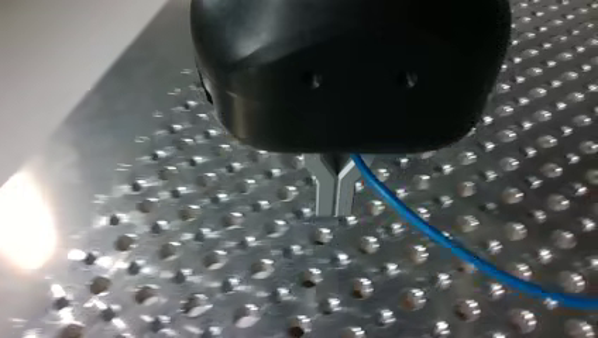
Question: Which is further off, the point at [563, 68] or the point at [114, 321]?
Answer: point at [563, 68]

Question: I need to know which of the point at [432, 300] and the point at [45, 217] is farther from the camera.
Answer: point at [45, 217]

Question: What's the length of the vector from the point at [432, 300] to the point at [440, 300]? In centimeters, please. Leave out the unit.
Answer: 0.3

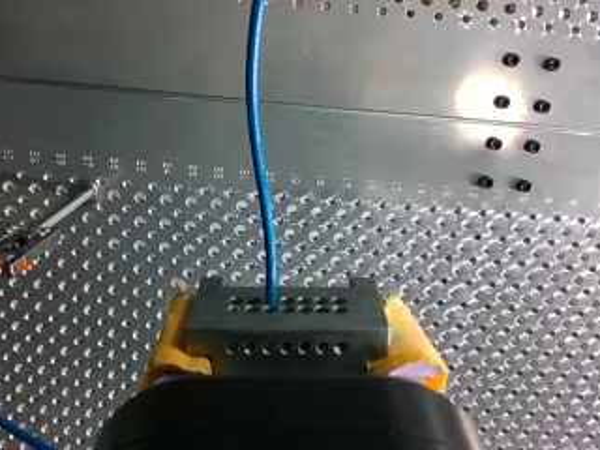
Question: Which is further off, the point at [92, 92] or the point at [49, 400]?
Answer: point at [49, 400]

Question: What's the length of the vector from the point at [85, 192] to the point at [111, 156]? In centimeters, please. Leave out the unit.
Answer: 3.4

